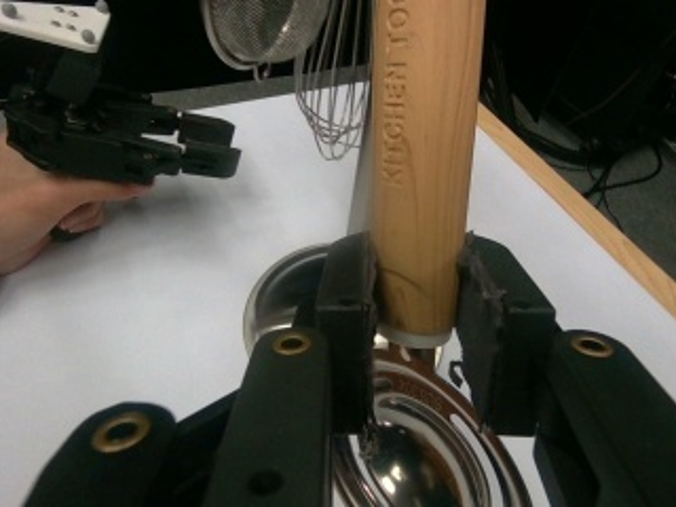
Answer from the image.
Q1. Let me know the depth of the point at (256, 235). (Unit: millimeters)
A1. Roughly 390 mm

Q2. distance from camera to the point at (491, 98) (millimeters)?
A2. Roughly 1501 mm

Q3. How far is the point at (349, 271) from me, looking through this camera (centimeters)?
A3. Roughly 8.6 cm

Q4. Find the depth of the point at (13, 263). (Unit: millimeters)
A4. Roughly 334 mm

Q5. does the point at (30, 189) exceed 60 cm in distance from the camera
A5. No

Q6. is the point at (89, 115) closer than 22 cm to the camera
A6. No

